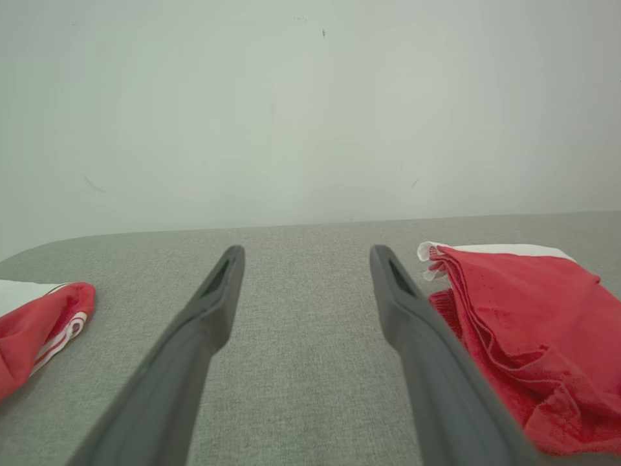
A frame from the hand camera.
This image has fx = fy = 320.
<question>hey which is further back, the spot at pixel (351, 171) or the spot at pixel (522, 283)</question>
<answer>the spot at pixel (351, 171)</answer>
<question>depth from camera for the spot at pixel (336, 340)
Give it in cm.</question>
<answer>22.8 cm</answer>
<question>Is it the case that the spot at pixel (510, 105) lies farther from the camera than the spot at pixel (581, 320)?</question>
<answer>yes</answer>
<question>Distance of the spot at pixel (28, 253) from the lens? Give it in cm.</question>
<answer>37.3 cm</answer>
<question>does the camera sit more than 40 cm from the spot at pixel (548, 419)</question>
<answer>no</answer>
